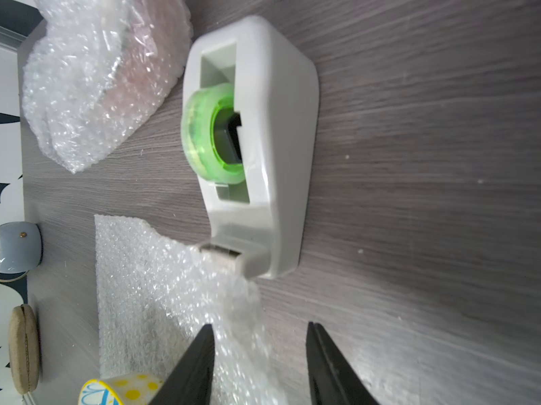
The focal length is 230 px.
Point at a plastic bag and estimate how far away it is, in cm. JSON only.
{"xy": [104, 66], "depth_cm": 12.8}
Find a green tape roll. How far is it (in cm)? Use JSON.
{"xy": [210, 103], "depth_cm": 10.2}
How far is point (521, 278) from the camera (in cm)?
8.6
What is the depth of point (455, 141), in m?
0.095
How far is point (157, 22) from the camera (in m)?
0.134
